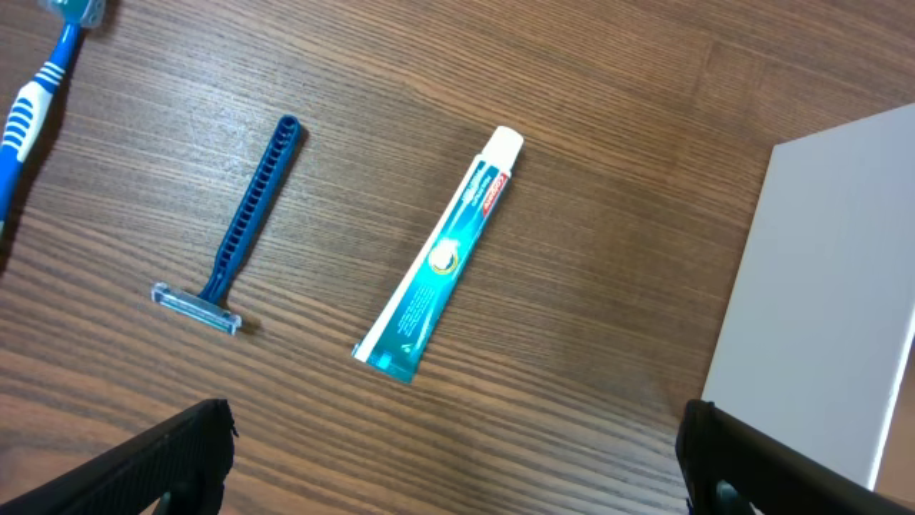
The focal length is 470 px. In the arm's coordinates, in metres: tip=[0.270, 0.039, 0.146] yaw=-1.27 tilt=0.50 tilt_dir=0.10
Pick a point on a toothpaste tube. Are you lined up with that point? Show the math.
Toothpaste tube: pixel (389, 349)
Spot straight below the gripper: (424, 331)
Offset right in the image ~ -0.018 m
Offset up in the image ~ -0.010 m
Image right, in the arm's axes = (cos(yaw), sin(yaw)) = (cos(-1.27), sin(-1.27)) = (0.296, -0.955)
Image up, in the arm's axes = (-sin(yaw), cos(yaw)) = (0.955, 0.296)
Move = offset right * image right + offset up * image up = -0.018 * (0.296, -0.955) + (-0.010) * (0.955, 0.296) = (-0.015, 0.014) m
Target = tip + move = (0.270, 0.039) + (-0.015, 0.014) = (0.255, 0.053) m
Length of the move = sqrt((-0.015)**2 + 0.014**2) = 0.021 m
Lined up (within 0.02 m)? 0.021 >= 0.02, so no
